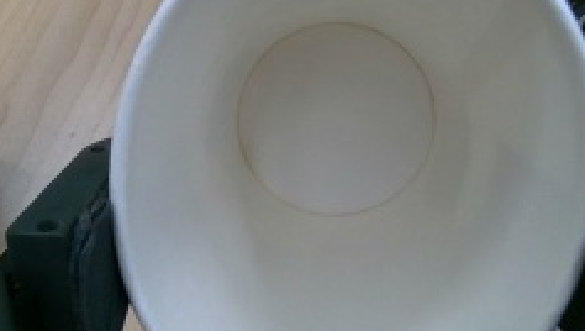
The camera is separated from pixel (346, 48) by 106 millimetres.
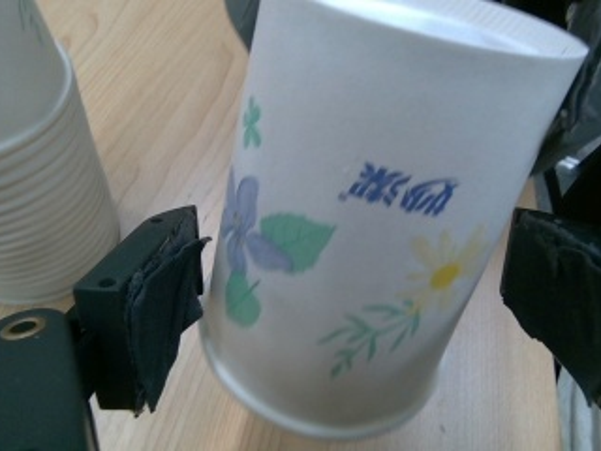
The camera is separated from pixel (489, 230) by 72 millimetres.
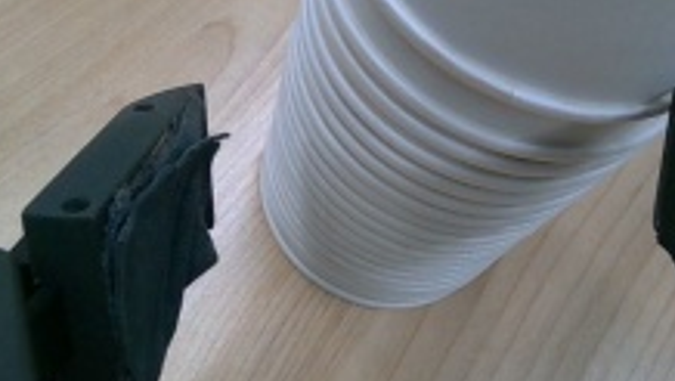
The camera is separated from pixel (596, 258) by 205 millimetres.
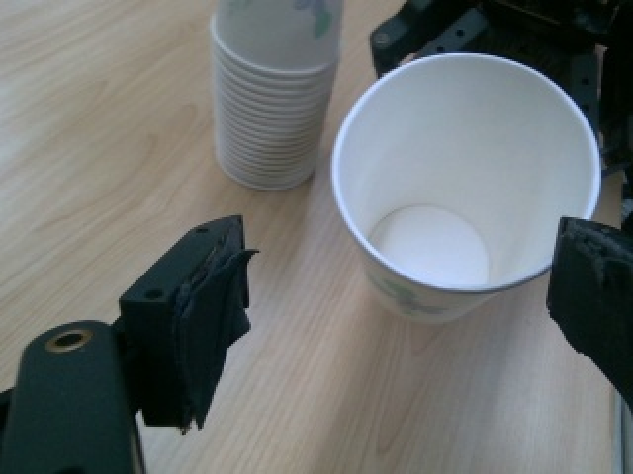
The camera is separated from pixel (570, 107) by 129 millimetres.
